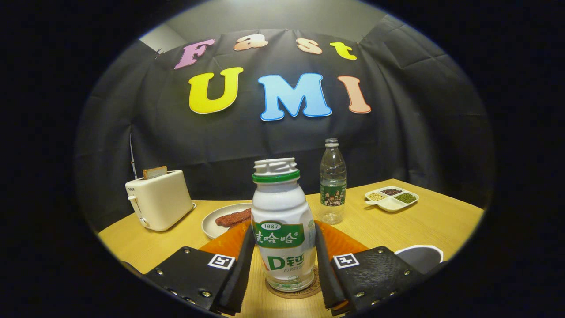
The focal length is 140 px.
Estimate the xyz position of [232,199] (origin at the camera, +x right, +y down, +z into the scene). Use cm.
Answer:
(-24.8, 17.9, 60.6)

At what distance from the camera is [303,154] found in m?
0.62

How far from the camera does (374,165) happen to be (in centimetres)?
66.4

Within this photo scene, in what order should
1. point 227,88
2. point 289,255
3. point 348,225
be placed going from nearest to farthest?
point 289,255
point 348,225
point 227,88

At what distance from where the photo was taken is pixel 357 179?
660mm

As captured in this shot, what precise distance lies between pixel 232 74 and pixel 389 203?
0.88 meters

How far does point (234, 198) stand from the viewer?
60.7cm

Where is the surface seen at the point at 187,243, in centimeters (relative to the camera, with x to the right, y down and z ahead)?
(-19.8, 17.9, 19.3)

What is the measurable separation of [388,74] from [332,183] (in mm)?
922

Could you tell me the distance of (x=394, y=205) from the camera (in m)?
0.30

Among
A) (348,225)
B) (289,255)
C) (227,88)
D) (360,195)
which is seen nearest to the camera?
(289,255)

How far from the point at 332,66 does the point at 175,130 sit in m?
0.91

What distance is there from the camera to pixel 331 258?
0.232 feet

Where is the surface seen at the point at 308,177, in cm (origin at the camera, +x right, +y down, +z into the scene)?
(9.2, 6.6, 63.3)

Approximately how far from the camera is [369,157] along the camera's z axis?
25.83 inches

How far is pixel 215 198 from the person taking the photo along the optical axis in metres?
0.60

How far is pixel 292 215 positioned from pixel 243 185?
1.790ft

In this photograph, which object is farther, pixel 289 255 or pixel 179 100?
pixel 179 100

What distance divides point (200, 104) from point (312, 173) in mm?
651

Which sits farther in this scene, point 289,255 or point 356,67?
point 356,67

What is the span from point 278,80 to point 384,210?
0.72 metres

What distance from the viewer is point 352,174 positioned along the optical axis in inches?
25.78

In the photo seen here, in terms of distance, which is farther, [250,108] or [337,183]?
[250,108]
